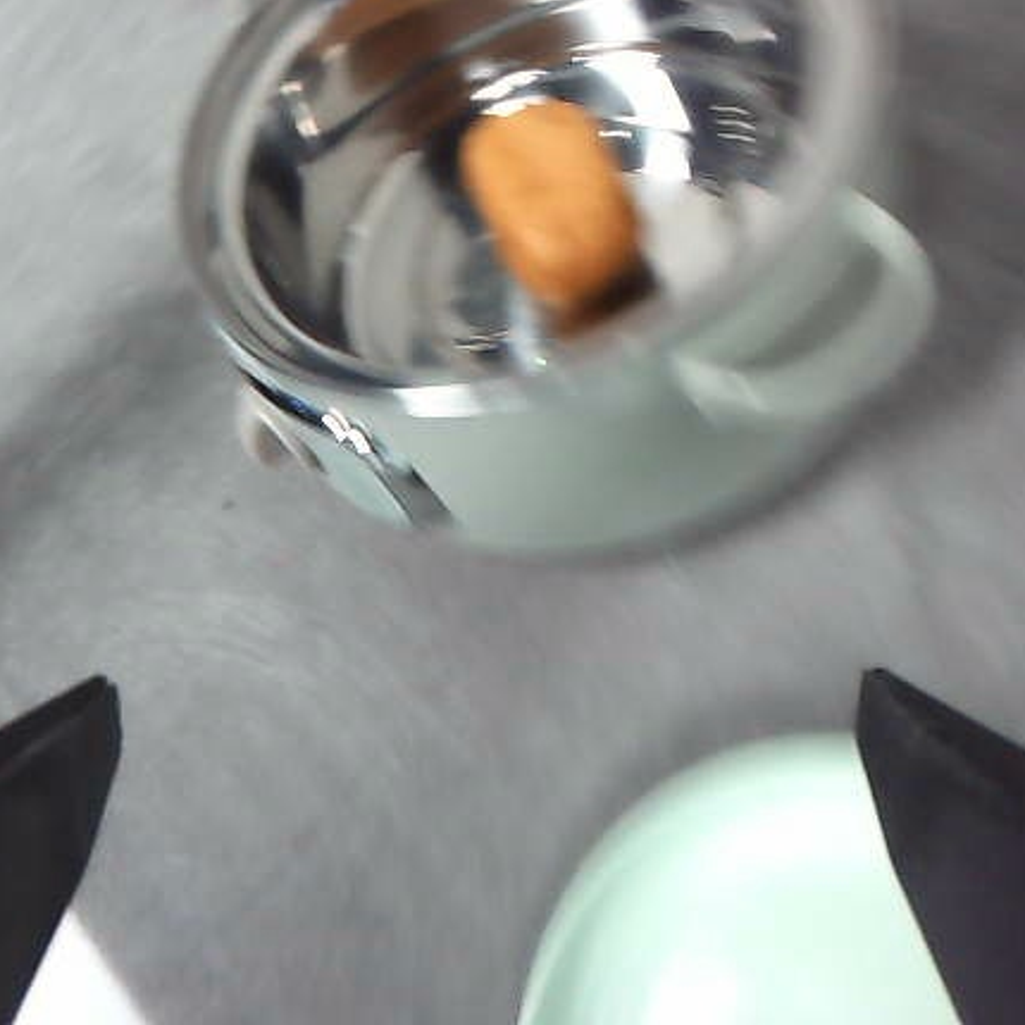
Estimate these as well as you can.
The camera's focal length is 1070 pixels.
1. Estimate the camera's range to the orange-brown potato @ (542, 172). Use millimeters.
378 mm
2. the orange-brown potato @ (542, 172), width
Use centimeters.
5.0 cm
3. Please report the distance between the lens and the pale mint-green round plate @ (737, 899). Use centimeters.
33.7 cm
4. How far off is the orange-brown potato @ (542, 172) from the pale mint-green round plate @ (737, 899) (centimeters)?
24.8 cm
